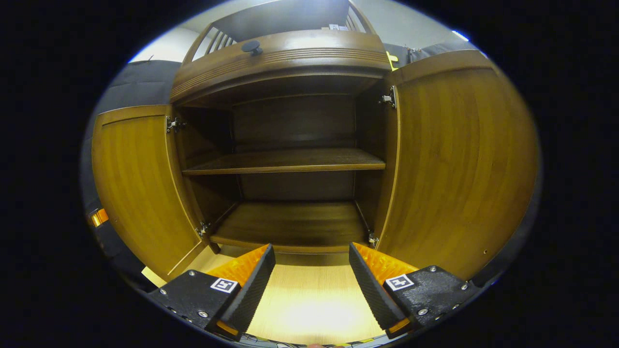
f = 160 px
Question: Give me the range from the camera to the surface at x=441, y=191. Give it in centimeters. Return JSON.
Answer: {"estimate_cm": 14.8}

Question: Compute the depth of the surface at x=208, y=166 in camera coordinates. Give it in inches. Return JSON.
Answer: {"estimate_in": 14.1}

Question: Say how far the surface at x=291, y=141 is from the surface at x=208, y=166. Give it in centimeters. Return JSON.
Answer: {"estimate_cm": 32.3}

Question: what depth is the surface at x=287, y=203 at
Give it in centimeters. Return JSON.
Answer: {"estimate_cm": 66.8}

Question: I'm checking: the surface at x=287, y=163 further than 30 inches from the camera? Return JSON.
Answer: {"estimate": false}

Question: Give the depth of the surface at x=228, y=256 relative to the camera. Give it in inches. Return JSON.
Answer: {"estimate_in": 17.2}

